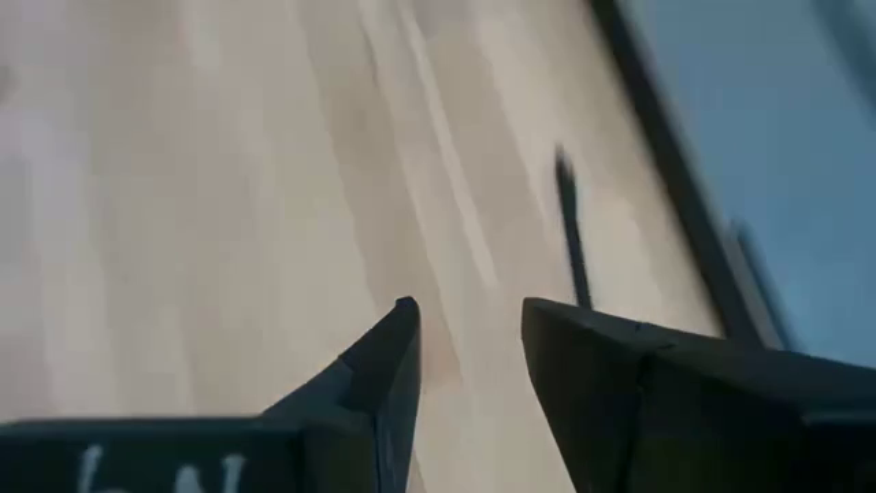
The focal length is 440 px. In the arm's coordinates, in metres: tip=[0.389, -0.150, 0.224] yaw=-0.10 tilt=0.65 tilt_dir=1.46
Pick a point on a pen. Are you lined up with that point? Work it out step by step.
Pen: pixel (571, 225)
Where the gripper would land, going straight down: (451, 354)
Error right in the picture ≈ 0.096 m
Error up in the picture ≈ 0.100 m
Picture right, in the arm's axes = (cos(yaw), sin(yaw)) = (cos(-0.10), sin(-0.10)) = (0.995, -0.100)
Picture up, in the arm's axes = (-sin(yaw), cos(yaw)) = (0.100, 0.995)
Move = error right * picture right + error up * picture up = 0.096 * (0.995, -0.100) + 0.100 * (0.100, 0.995) = (0.106, 0.090) m
Goal = tip + move = (0.389, -0.150) + (0.106, 0.090) = (0.495, -0.060) m
Distance to move = sqrt(0.106^2 + 0.090^2) = 0.139 m
Lined up (within 0.02 m)? 0.139 >= 0.02, so no
